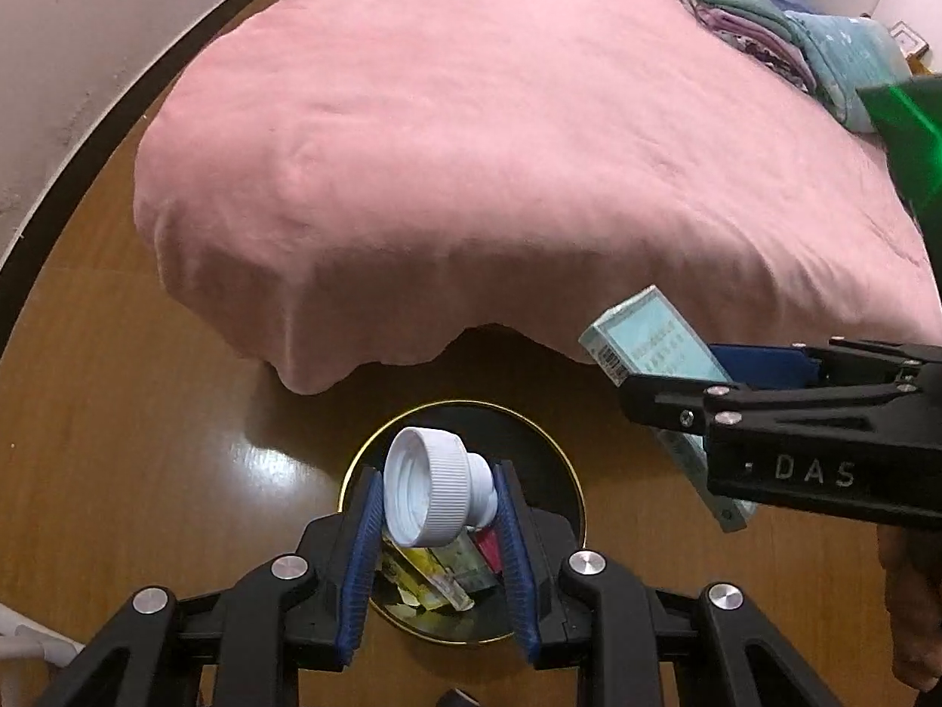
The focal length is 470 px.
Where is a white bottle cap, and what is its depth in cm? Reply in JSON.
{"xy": [434, 492], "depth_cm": 10.7}
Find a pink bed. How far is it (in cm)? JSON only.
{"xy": [506, 138], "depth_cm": 39.1}
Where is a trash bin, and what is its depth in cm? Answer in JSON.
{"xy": [566, 474], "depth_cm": 44.8}
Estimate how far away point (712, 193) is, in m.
0.428
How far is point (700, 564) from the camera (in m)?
0.657
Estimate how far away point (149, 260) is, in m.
0.762
